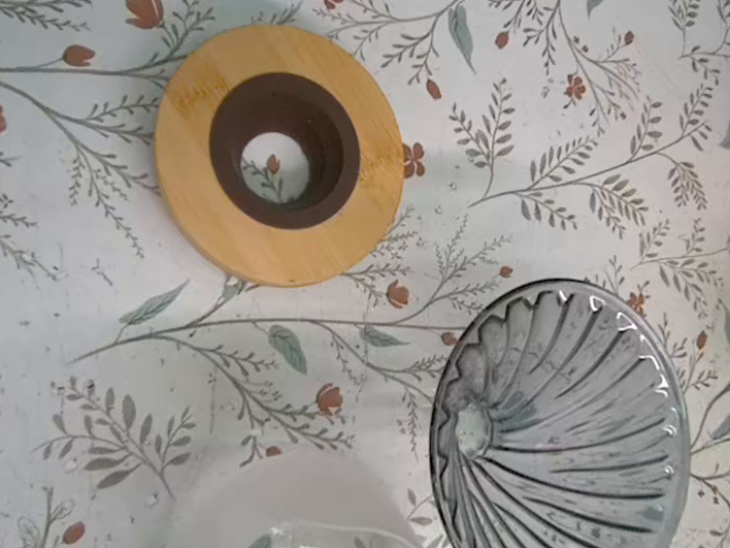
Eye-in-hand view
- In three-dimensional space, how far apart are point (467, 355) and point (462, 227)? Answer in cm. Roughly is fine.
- 11 cm
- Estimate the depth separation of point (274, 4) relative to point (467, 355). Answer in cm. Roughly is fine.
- 8 cm
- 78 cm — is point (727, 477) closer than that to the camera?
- yes
